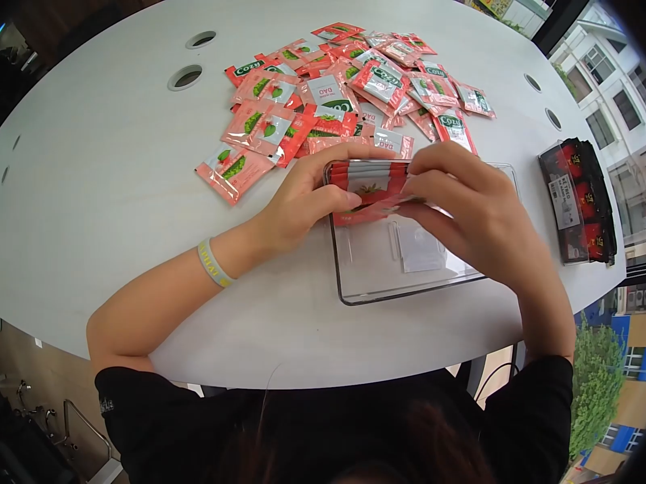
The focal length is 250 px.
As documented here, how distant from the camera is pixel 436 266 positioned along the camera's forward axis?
257 mm

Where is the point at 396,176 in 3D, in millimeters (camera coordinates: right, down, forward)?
(59, -52, 189)

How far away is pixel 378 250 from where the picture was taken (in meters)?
0.26

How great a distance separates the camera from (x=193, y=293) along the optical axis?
19.3cm

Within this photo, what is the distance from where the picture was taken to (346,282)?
24.5 centimetres

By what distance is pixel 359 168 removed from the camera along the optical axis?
186 mm

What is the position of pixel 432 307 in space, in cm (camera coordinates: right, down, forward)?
(11.8, 6.8, 24.0)

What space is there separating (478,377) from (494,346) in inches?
11.49

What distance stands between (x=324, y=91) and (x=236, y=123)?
0.12 m

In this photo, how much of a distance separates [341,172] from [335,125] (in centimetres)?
12.0

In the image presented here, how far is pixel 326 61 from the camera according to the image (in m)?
0.29

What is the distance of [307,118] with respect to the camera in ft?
0.88

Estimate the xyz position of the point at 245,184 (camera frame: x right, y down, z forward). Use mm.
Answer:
(-82, -62, 252)

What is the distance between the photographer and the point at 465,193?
4.76 inches

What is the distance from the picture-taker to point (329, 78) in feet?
0.88
